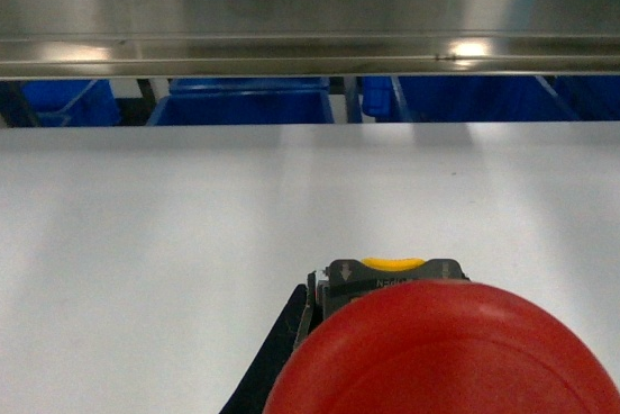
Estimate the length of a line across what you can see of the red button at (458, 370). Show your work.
True size ~ 4.6 cm
Endpoints: (282, 370), (604, 370)
Apparent size = 604 - 282 = 322 px
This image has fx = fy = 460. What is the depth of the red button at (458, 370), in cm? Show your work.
Distance = focal length * true size / apparent size = 460 * 4.6 / 322 = 6.6 cm
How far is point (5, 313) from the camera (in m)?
0.312
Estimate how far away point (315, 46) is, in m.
0.345
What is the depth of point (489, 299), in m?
0.067
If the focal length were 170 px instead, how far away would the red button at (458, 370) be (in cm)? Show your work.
Distance = focal length * true size / apparent size = 170 * 4.6 / 322 = 2.4 cm
